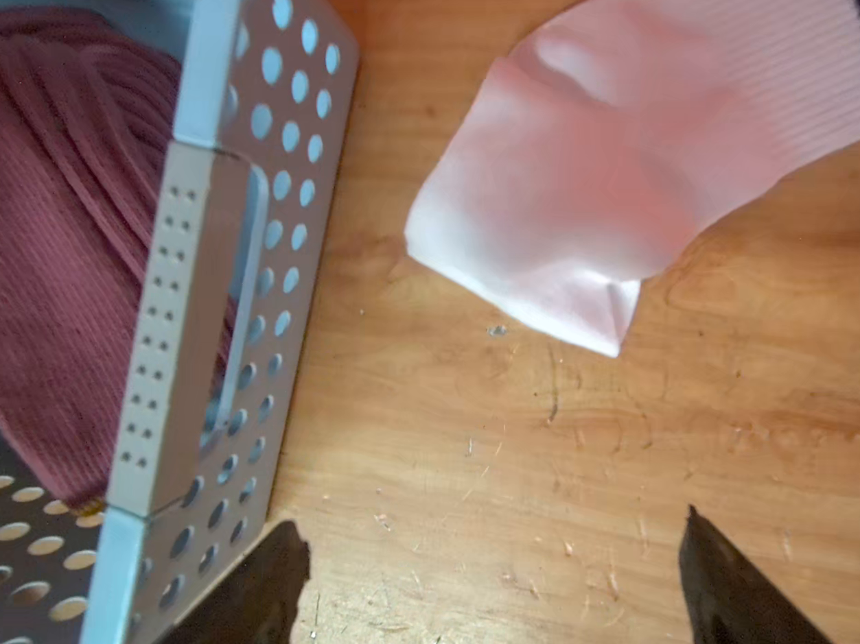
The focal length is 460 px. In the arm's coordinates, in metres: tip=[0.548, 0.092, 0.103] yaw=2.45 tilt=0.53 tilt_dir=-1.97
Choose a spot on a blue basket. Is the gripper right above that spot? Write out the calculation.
Blue basket: at (205, 46)
Spot straight below the gripper: (532, 434)
Error right in the picture ≈ -0.064 m
Error up in the picture ≈ 0.099 m
Picture right, in the arm's axes = (cos(yaw), sin(yaw)) = (cos(2.45), sin(2.45)) = (-0.770, 0.638)
Picture up, in the arm's axes = (-sin(yaw), cos(yaw)) = (-0.638, -0.770)
Move = error right · picture right + error up · picture up = -0.064 · (-0.770, 0.638) + 0.099 · (-0.638, -0.770) = (-0.014, -0.117) m
Target = tip + move = (0.548, 0.092) + (-0.014, -0.117) = (0.534, -0.025) m
Length of the move = √((-0.014)² + (-0.117)²) = 0.118 m
Lined up (within 0.02 m)? 0.118 ≥ 0.02, so no
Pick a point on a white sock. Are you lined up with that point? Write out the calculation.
White sock: at (668, 132)
Spot straight below the gripper: (532, 434)
Error right in the picture ≈ 0.047 m
Error up in the picture ≈ 0.100 m
Picture right, in the arm's axes = (cos(yaw), sin(yaw)) = (cos(2.45), sin(2.45)) = (-0.770, 0.638)
Picture up, in the arm's axes = (-sin(yaw), cos(yaw)) = (-0.638, -0.770)
Move = error right · picture right + error up · picture up = 0.047 · (-0.770, 0.638) + 0.100 · (-0.638, -0.770) = (-0.100, -0.047) m
Target = tip + move = (0.548, 0.092) + (-0.100, -0.047) = (0.448, 0.045) m
Length of the move = √((-0.100)² + (-0.047)²) = 0.110 m
Lined up (within 0.02 m)? 0.110 ≥ 0.02, so no
